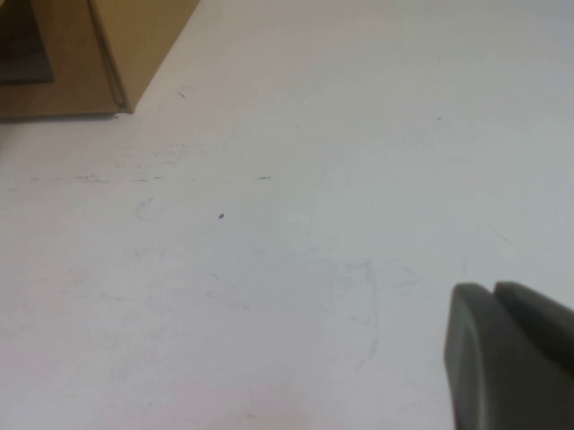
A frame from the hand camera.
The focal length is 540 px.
The range from the camera to point <129, 350> is 276 millimeters.
The distance between the camera and point <424, 82> comes out to 461 millimeters.
In this image, the depth of point <256, 160> is roughly 396 millimeters.
